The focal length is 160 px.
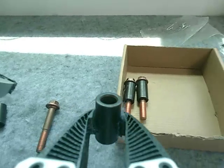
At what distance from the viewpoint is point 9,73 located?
30.5cm

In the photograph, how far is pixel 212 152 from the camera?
0.668 feet

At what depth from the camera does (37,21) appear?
43.0 cm

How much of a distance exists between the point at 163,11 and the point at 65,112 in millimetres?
364

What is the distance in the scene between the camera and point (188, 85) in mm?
271

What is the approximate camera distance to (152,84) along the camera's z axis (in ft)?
0.907

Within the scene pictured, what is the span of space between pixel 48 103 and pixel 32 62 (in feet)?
0.379

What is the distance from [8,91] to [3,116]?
9.1 cm

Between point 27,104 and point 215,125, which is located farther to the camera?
point 27,104

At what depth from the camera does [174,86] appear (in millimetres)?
272

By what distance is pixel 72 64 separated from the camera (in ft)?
1.039

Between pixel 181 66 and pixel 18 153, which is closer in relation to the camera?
pixel 18 153

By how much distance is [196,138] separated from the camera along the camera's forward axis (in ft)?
0.558

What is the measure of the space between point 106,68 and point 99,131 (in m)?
0.209

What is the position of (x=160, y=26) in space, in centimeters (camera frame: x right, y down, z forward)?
(11.2, -14.5, 39.8)

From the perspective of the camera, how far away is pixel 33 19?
1.444ft

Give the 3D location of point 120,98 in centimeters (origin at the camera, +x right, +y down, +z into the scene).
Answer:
(0.3, 1.0, 10.7)

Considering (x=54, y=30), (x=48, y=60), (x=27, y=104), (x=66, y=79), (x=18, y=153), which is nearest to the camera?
(x=18, y=153)

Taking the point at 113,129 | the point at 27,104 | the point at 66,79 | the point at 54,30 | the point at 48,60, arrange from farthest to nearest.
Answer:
the point at 54,30 → the point at 48,60 → the point at 66,79 → the point at 27,104 → the point at 113,129

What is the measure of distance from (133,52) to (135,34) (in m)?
0.119

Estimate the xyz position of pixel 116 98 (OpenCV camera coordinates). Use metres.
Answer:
(0.000, 0.010, 0.108)

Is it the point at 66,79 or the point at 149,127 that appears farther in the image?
the point at 66,79
